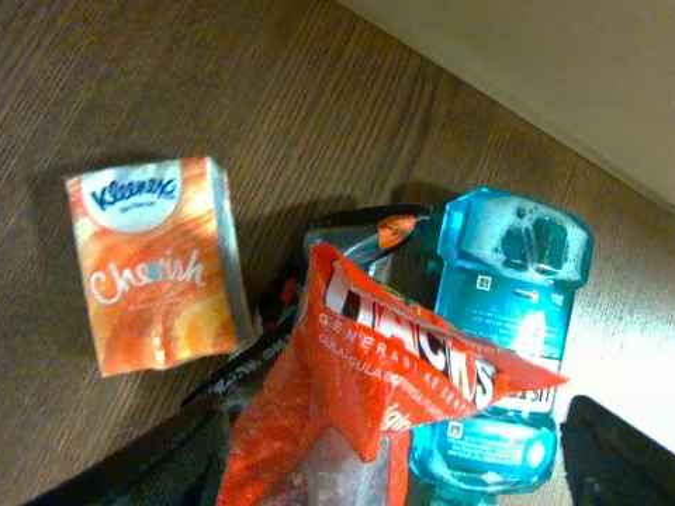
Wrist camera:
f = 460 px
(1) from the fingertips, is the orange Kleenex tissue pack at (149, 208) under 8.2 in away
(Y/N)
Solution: Y.
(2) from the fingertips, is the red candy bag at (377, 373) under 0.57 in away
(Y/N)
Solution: N.
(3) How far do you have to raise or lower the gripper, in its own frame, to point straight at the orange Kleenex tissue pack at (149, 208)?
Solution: Up 0.8 in.
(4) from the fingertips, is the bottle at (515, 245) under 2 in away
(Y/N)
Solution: N.
